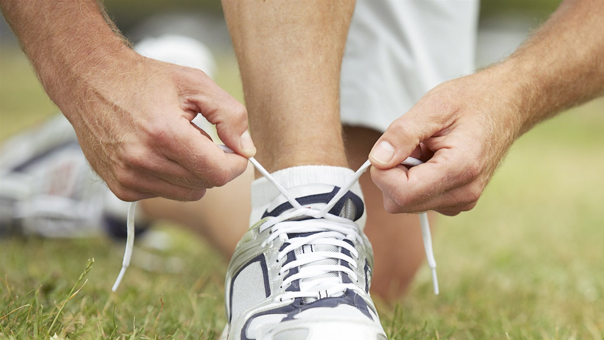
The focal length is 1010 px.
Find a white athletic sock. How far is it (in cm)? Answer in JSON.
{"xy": [298, 181], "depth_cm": 70.1}
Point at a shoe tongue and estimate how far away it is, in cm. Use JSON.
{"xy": [317, 203], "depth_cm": 69.8}
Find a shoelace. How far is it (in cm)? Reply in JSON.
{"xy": [319, 222], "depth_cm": 69.3}
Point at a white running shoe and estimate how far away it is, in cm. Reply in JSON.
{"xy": [304, 289], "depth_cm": 66.4}
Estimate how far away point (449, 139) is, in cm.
65.8
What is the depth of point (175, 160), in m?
0.638
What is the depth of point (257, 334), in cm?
64.7
